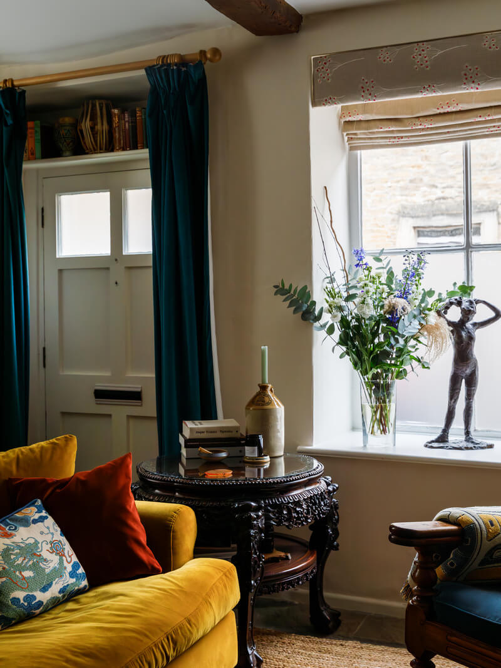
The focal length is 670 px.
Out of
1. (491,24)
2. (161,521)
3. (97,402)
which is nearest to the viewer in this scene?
(161,521)

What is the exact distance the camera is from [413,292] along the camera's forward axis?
109 inches

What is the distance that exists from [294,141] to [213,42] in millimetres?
593

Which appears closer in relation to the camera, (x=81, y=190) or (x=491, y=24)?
(x=491, y=24)

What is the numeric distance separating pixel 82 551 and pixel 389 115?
2.18 metres

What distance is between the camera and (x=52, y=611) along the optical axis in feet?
5.71

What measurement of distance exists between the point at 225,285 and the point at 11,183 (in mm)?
1144

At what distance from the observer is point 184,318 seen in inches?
111

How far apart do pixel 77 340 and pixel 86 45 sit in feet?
4.50

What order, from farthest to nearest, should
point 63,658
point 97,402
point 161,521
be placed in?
point 97,402, point 161,521, point 63,658

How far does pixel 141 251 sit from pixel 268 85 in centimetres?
96

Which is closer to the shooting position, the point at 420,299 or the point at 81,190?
the point at 420,299

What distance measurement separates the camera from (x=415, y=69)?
2.59m

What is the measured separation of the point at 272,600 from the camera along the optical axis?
2814mm

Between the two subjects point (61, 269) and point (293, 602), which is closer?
point (293, 602)

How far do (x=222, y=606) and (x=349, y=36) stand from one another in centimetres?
216

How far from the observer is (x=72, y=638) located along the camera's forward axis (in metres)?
1.51

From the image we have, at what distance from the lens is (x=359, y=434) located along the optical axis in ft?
9.87

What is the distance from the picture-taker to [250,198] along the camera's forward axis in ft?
9.36

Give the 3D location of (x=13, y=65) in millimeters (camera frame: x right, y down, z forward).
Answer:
(-1162, -1317, 3297)

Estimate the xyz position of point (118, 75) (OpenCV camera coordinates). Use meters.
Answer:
(-0.58, -1.14, 2.96)

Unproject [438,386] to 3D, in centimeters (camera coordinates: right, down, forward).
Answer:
(82, 23, 295)

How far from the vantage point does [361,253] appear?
280 centimetres
